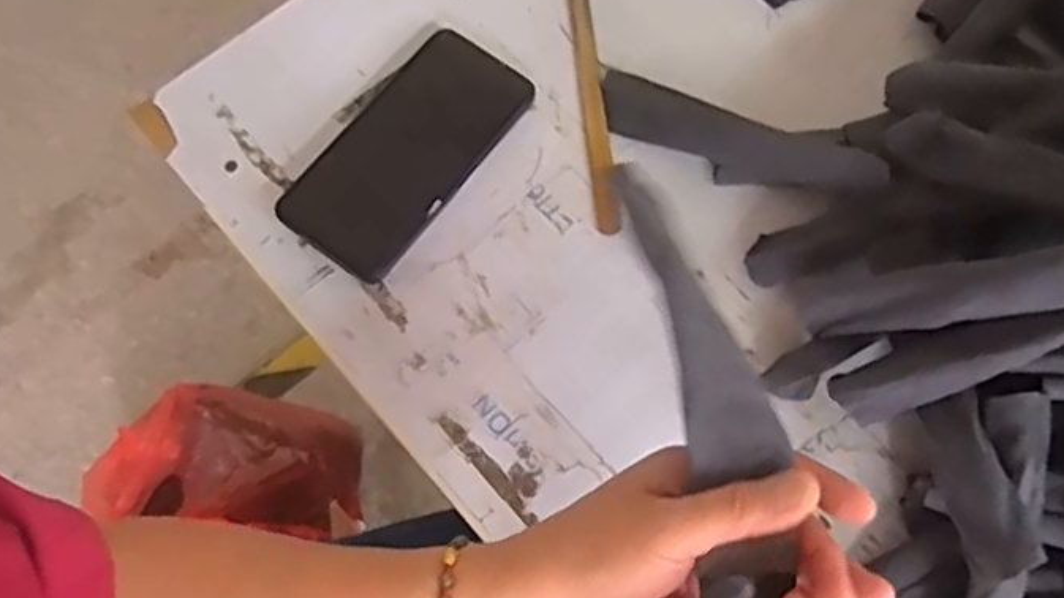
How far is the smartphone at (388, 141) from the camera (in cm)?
53.7
